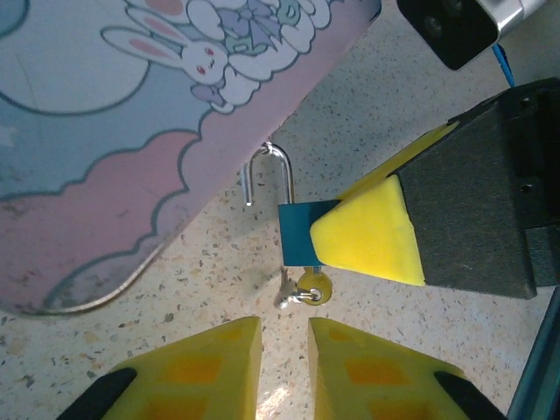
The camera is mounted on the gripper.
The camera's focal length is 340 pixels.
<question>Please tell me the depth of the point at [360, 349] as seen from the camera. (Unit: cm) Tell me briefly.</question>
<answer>From the viewpoint of this photo, the point at [360, 349] is 7.2 centimeters away.</answer>
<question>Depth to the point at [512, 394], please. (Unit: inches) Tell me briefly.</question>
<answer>The point at [512, 394] has a depth from the camera of 10.3 inches.</answer>
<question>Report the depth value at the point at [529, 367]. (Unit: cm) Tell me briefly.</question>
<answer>In camera coordinates, the point at [529, 367] has a depth of 28.8 centimeters.</answer>
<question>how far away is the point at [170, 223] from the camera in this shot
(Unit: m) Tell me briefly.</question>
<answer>The point at [170, 223] lies at roughly 0.072 meters from the camera.</answer>
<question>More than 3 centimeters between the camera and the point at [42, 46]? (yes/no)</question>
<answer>Yes.</answer>
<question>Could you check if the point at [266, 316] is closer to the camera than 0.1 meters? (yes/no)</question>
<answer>No.</answer>
